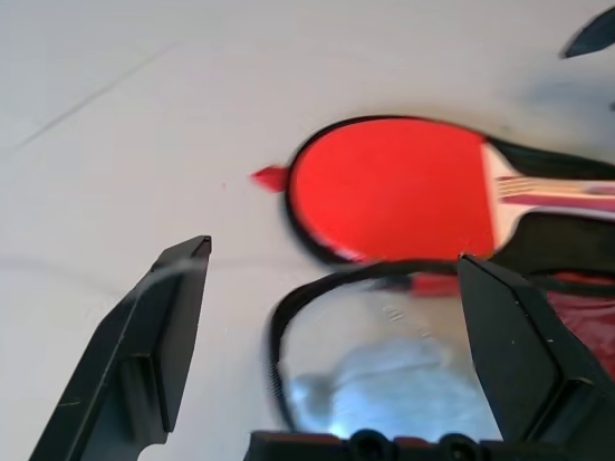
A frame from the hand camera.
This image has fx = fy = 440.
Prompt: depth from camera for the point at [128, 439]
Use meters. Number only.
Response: 0.079

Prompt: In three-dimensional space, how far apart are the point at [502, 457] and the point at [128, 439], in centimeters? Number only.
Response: 6.3

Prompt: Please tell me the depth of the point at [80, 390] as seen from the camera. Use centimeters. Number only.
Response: 6.9

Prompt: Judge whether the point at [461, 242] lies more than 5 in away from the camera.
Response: yes

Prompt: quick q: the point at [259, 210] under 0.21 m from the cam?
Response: no

